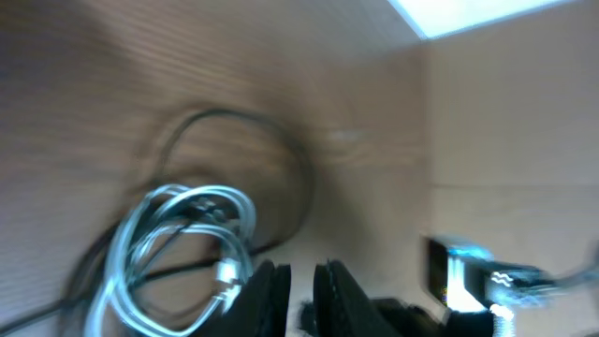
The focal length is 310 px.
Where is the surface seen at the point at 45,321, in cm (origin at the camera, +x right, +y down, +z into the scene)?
(-14.0, 8.3, 16.4)

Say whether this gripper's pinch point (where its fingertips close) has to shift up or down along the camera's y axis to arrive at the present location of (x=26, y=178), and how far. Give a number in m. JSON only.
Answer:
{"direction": "up", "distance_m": 0.029}

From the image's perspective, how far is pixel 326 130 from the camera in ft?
1.36

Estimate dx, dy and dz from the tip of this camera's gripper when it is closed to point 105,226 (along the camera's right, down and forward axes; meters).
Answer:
(-0.123, 0.002, 0.094)

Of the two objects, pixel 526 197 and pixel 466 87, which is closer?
pixel 526 197

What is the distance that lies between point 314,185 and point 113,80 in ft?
0.81

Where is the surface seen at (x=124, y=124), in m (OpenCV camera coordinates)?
(-0.119, -0.030, 0.202)

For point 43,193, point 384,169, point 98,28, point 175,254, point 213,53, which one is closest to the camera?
point 43,193

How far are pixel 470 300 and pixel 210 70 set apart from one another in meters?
0.26

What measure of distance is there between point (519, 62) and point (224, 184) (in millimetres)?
811

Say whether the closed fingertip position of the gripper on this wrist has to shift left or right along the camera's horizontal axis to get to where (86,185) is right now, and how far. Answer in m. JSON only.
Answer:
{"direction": "left", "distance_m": 0.130}

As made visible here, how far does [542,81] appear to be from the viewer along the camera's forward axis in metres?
0.71

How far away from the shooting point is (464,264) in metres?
0.18

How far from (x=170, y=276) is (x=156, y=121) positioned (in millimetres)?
115

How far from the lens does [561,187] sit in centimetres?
69.6

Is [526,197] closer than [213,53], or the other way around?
[213,53]

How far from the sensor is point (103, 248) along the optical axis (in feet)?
0.62

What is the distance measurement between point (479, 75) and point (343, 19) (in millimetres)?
506

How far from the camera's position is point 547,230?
2.333ft

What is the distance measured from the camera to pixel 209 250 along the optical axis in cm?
25.3

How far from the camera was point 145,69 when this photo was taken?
8.47 inches

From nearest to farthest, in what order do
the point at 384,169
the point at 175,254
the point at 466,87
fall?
the point at 175,254 → the point at 384,169 → the point at 466,87

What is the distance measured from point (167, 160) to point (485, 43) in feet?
2.81

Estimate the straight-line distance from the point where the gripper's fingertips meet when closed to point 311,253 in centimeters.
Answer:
28.6

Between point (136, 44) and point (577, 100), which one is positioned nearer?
point (136, 44)

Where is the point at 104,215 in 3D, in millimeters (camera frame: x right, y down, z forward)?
(-125, 30, 190)

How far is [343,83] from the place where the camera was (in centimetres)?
46.2
